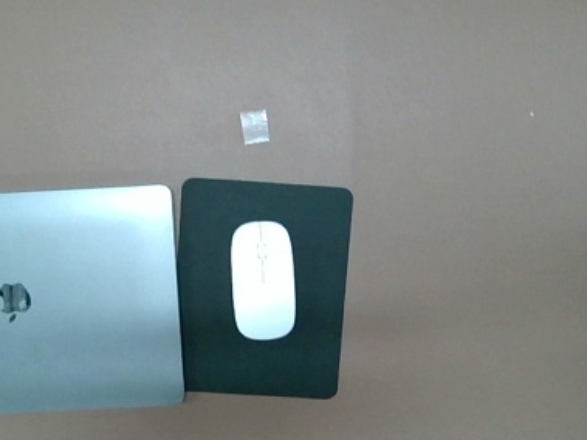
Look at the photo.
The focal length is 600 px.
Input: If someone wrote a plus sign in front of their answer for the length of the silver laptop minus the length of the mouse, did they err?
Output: no
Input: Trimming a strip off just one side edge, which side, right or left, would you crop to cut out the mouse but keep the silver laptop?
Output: right
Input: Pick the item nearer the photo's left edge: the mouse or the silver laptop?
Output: the silver laptop
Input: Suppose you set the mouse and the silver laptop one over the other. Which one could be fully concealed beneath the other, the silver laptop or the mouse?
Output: the mouse
